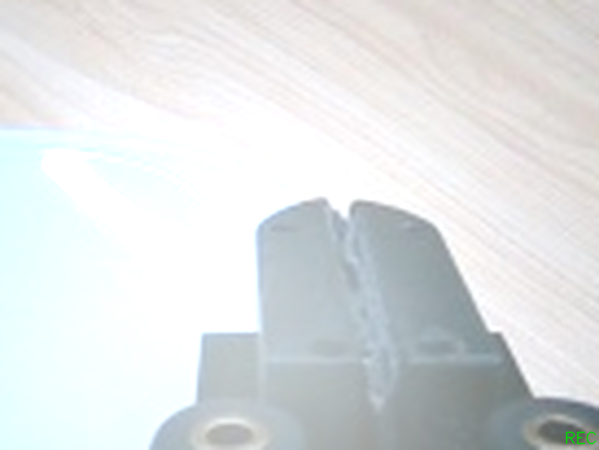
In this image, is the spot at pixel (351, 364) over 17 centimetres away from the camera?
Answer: No
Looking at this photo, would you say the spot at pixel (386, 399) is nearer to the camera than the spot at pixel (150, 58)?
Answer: Yes
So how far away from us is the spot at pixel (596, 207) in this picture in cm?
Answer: Roughly 30.3 centimetres
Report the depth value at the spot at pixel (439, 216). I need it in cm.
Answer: Roughly 29.5 centimetres
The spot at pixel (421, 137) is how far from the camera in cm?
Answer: Roughly 31.8 centimetres
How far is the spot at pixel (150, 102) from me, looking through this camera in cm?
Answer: Roughly 32.0 centimetres
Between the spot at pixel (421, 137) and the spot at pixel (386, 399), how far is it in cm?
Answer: Roughly 24.4 centimetres
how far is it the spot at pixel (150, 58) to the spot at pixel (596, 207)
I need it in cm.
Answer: Roughly 15.9 centimetres
